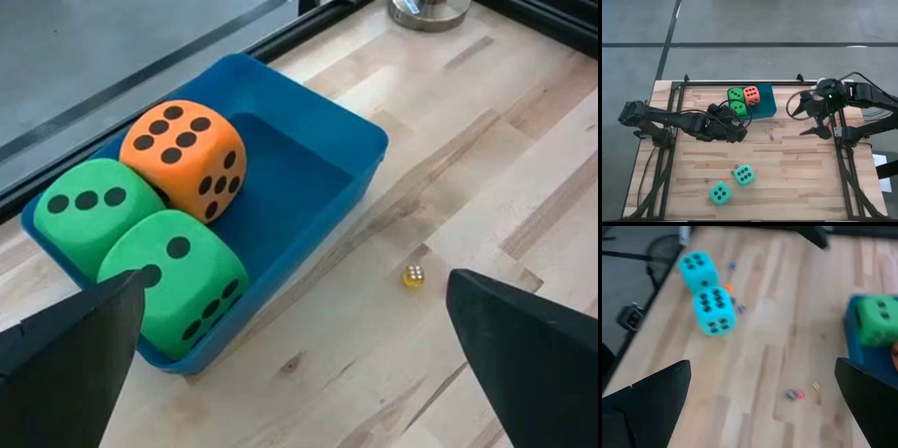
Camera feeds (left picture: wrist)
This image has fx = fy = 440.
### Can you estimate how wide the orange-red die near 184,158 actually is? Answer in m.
about 0.103 m

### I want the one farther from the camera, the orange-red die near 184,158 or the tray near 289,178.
the tray

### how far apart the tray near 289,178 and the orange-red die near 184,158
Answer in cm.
about 12.3 cm

